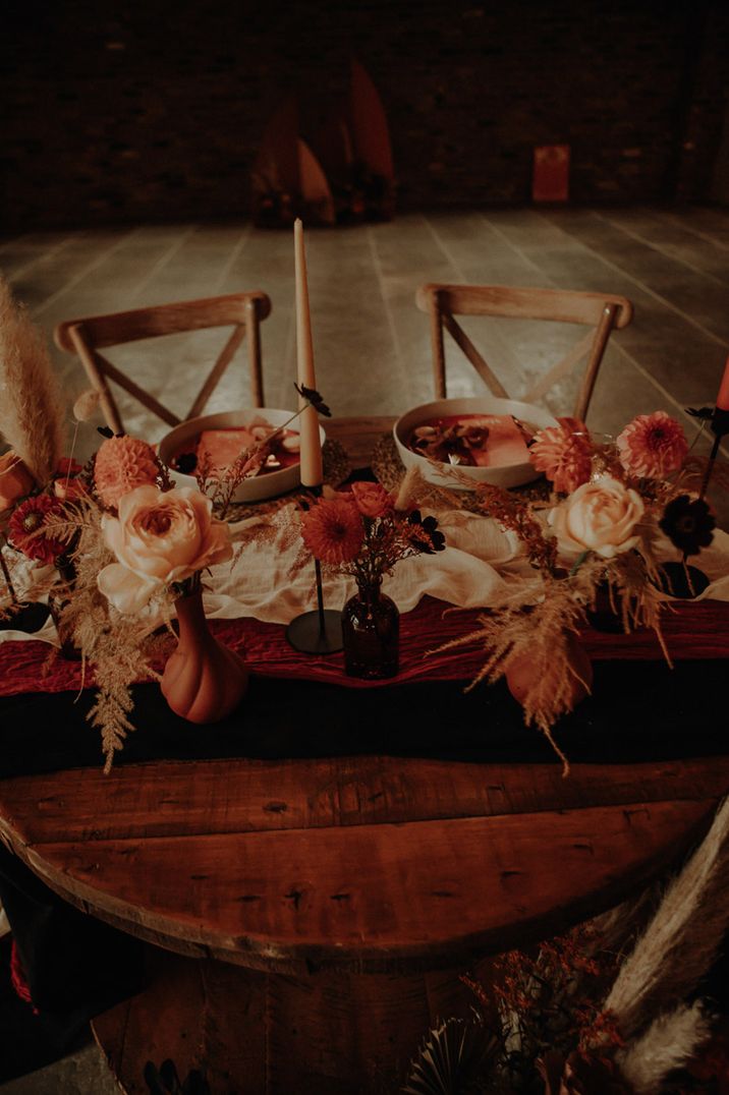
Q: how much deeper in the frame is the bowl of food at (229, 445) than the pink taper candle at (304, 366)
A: 47 centimeters
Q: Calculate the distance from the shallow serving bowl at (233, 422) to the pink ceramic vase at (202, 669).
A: 55 centimeters
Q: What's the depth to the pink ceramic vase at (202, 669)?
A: 93 centimeters
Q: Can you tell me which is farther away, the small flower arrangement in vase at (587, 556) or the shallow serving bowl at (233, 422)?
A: the shallow serving bowl
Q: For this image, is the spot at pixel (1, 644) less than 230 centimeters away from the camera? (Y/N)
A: Y
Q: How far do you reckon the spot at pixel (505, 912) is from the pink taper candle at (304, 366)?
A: 51 centimeters
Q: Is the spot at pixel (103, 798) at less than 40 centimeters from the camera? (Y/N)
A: N
